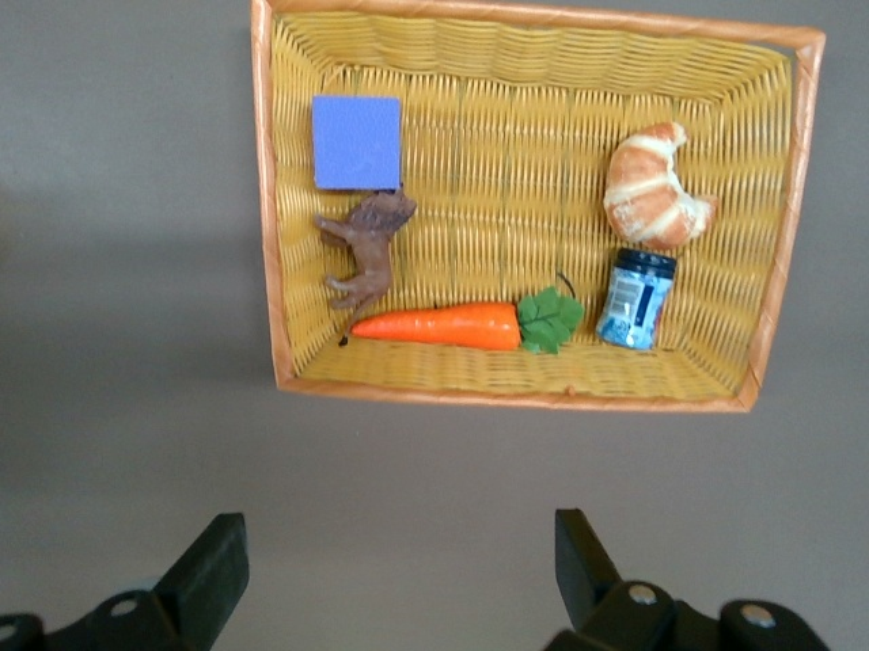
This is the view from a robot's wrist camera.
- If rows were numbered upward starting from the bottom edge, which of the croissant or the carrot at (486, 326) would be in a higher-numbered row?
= the croissant
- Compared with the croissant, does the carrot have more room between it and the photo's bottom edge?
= no
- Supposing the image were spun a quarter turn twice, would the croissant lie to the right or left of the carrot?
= left
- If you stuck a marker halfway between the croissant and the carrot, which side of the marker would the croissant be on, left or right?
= right
